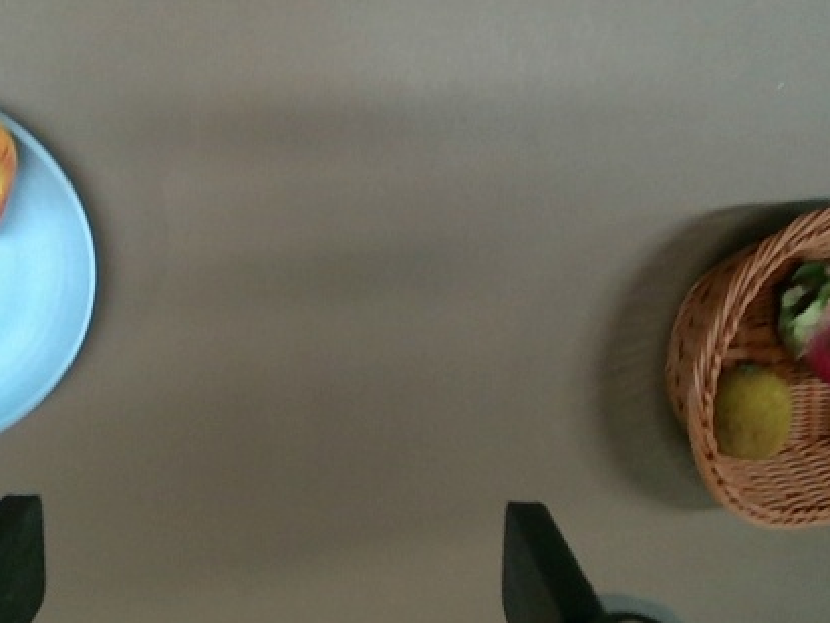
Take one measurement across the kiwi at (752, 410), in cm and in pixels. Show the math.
True size ~ 6.6 cm
Endpoints: (752, 365), (752, 458)
Apparent size = 458 - 365 = 93 px
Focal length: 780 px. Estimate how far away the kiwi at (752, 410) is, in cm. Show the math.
Distance = focal length * true size / apparent size = 780 * 6.6 / 93 = 55.4 cm
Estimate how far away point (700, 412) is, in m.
0.52
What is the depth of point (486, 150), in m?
0.51
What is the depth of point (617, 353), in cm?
57.7
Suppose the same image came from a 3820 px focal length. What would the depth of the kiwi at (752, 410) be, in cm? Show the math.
Distance = focal length * true size / apparent size = 3820 * 6.6 / 93 = 271.1 cm
